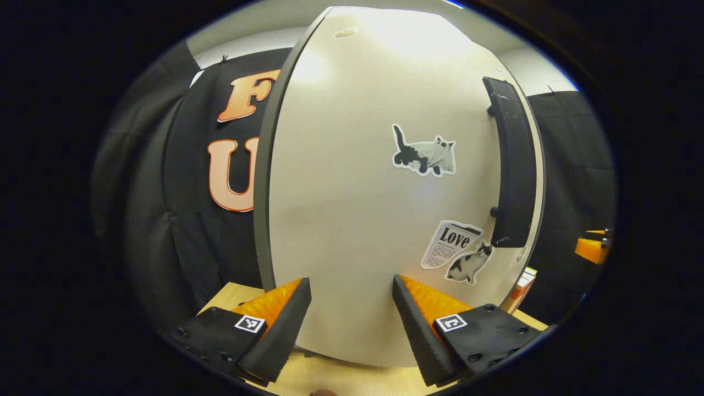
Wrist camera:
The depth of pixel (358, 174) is 0.154 m.
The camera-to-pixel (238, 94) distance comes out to 0.553 m.
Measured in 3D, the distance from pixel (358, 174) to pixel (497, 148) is 0.167 m.
